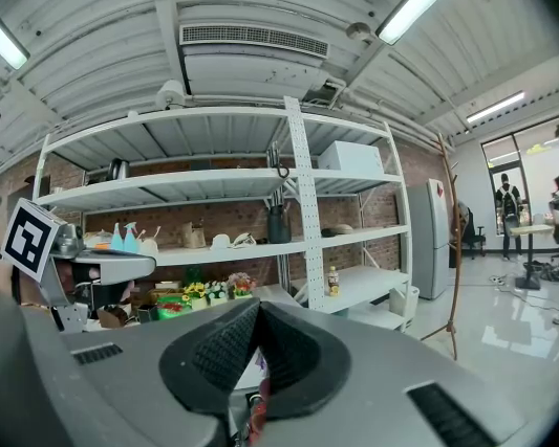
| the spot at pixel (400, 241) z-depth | 2069 mm |
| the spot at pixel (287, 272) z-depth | 1424 mm |
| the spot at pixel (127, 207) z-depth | 1040 mm |
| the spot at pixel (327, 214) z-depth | 1684 mm |
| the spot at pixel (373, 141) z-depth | 1340 mm |
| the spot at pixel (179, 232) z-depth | 1250 mm |
